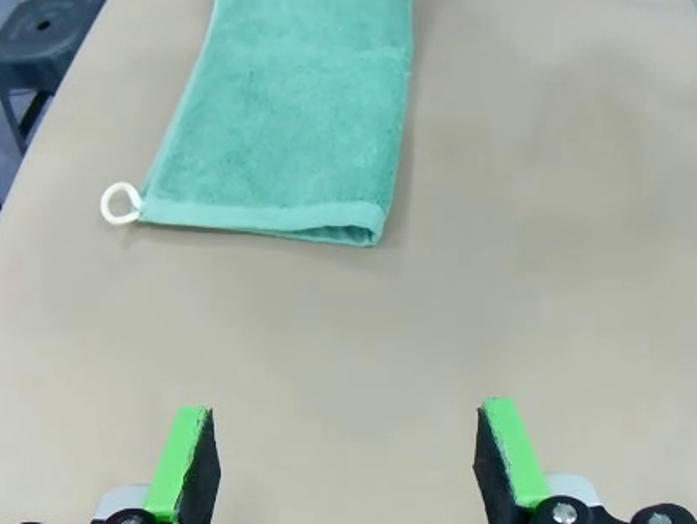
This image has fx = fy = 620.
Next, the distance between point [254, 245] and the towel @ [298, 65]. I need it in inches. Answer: about 6.7 in
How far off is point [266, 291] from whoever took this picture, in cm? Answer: about 38.2 cm
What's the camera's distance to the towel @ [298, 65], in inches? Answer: about 19.0 in
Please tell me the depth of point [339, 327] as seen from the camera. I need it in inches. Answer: about 14.5 in
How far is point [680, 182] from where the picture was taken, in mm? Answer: about 423 mm
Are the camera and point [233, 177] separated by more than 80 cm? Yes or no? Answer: no
